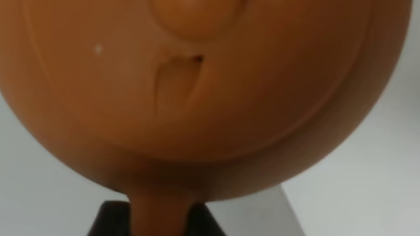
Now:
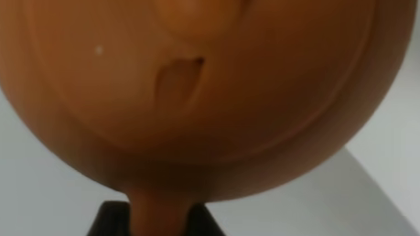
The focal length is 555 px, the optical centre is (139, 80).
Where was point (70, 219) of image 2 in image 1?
out of view
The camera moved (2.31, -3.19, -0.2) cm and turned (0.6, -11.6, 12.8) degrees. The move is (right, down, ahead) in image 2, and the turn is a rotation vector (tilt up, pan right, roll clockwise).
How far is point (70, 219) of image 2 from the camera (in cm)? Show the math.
Same point in image 1: out of view, so can't triangulate
Depth ≈ 32.2 cm
